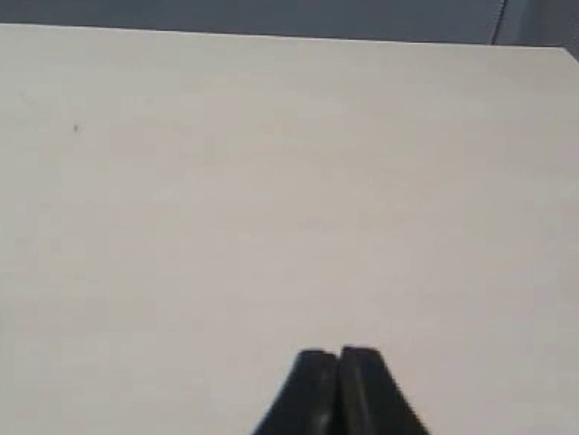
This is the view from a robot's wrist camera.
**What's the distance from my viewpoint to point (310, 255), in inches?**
Roughly 16.3 in

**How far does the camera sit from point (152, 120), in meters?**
Roughly 0.522 m

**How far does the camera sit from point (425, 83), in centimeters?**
Roughly 60.2 cm

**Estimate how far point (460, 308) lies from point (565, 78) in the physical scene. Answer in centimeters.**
Roughly 33.3 cm

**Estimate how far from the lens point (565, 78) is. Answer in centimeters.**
Roughly 62.8 cm

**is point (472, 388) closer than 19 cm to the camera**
No

